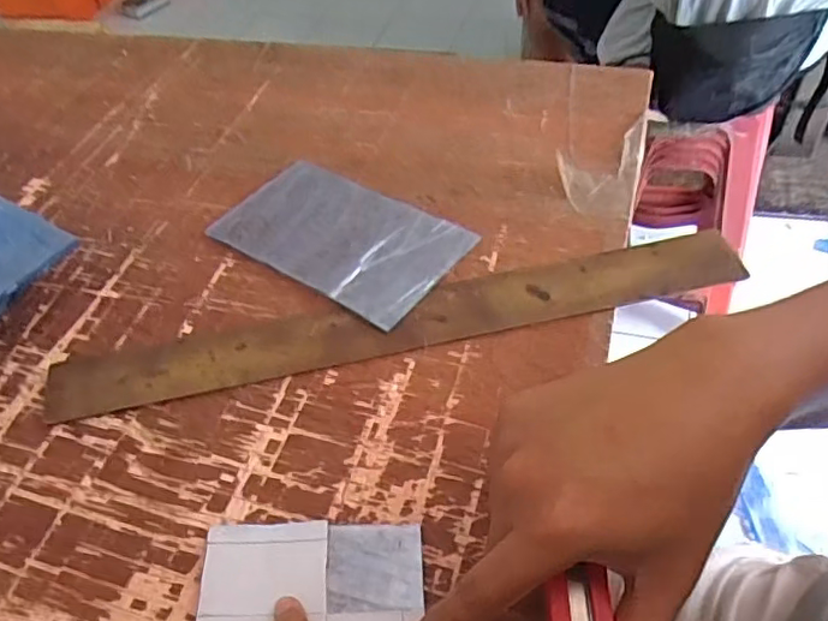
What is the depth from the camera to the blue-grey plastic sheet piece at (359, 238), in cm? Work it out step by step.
Edge pixels: (208, 229), (477, 241)
Physical span across the view ≈ 19.1 cm
Span in pixels = √((477 - 208)² + (241 - 229)²) = 269 px
Focal length ≈ 670 px
Depth = focal length × physical span / span in pixels = 670 × 19.1 / 269 = 47.6 cm
